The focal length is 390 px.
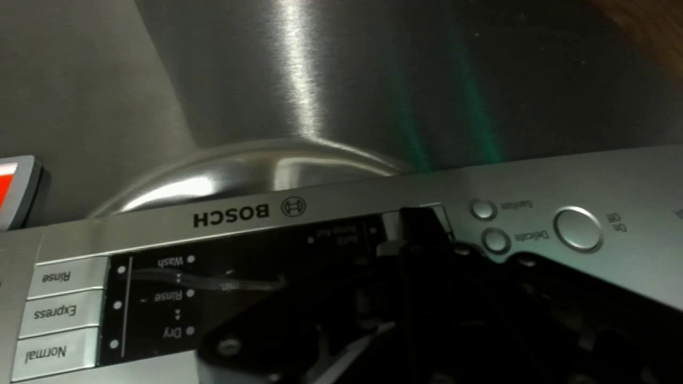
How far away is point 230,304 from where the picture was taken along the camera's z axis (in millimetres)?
160

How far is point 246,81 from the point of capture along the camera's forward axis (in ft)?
0.876

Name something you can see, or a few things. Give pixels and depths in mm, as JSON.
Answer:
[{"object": "black display", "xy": [245, 259], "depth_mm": 169}, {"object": "silver key", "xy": [390, 227], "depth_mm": 179}, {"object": "smaller Sanitize button", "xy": [483, 209], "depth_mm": 184}]

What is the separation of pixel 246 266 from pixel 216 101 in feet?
0.435

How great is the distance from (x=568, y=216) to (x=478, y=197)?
4.2 cm

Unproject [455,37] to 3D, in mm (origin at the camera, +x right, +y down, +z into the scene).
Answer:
(86, -119, 300)

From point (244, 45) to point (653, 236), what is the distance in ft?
0.912

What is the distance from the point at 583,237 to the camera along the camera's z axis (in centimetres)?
18.0

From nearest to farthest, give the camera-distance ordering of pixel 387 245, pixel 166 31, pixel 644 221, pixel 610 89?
pixel 387 245, pixel 644 221, pixel 610 89, pixel 166 31

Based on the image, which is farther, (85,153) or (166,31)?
(166,31)

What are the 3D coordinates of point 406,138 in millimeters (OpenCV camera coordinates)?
(38, -33, 235)

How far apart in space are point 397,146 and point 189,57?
16.8cm

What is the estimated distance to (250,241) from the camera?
0.567ft

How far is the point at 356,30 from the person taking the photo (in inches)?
12.06

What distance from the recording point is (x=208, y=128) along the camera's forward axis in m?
0.240

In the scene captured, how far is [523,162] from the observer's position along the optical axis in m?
0.201

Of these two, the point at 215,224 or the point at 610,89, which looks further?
the point at 610,89

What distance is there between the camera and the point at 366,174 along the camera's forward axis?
0.219 meters
